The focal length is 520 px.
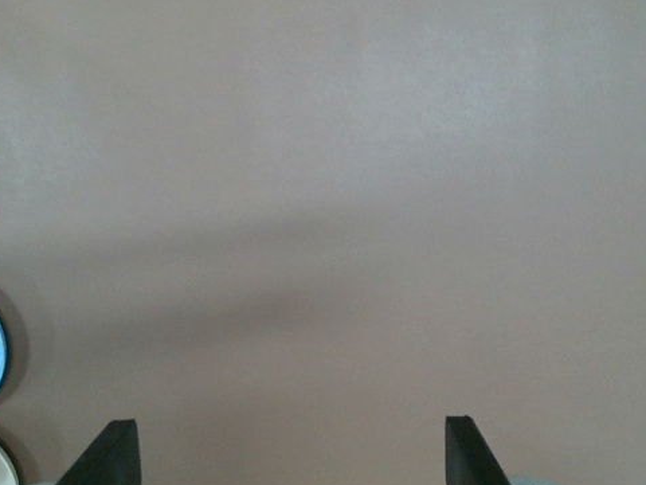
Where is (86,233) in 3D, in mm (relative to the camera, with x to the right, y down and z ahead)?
(-290, -12, 639)

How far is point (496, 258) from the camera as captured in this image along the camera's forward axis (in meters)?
0.616

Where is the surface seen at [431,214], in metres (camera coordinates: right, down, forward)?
(0.128, -0.033, 0.612)

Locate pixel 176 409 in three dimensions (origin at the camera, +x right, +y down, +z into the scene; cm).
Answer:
(-18.9, 21.5, 67.3)

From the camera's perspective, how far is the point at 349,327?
641 mm

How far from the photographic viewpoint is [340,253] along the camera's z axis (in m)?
0.626

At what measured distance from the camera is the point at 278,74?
0.594 meters

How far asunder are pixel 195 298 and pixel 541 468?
1.602 feet

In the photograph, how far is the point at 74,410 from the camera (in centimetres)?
68.1

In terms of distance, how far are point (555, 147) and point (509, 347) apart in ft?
0.803

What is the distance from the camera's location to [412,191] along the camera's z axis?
608mm

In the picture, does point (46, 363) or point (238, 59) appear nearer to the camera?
point (238, 59)

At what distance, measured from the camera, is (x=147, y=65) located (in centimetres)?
60.0

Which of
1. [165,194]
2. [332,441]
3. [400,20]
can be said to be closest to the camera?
[400,20]

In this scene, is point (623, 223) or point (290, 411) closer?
point (623, 223)

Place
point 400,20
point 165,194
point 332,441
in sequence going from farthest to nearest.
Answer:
point 332,441, point 165,194, point 400,20

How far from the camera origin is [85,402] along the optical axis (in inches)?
26.71

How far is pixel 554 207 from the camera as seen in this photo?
602 mm

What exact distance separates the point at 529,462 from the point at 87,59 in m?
0.732

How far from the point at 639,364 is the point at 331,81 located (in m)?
0.506

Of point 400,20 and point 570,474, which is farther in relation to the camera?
point 570,474

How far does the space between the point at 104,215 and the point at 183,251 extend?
10.6 cm

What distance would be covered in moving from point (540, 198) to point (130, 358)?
540 mm
